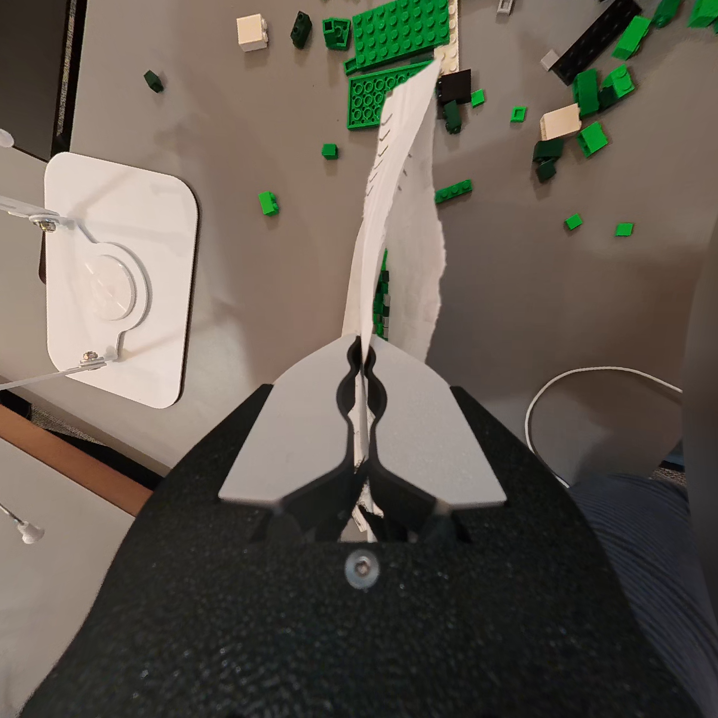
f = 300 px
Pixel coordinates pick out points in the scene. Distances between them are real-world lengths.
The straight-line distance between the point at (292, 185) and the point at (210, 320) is 0.14 m.
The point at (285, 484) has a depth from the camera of 0.07 m.
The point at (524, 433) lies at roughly 0.25 m from the camera.
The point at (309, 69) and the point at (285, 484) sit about 0.30 m from each other.
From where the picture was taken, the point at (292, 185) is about 0.25 m away.
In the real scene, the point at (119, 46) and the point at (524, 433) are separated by 0.47 m, point to point.
